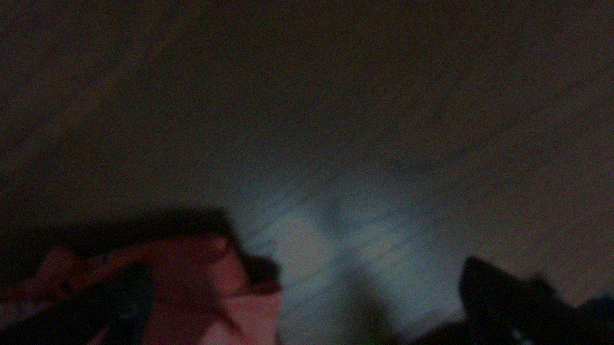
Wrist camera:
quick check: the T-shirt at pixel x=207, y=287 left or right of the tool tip left
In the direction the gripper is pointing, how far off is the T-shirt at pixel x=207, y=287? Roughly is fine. 5 inches
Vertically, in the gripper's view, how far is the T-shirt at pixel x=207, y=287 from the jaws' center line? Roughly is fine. down 5 inches
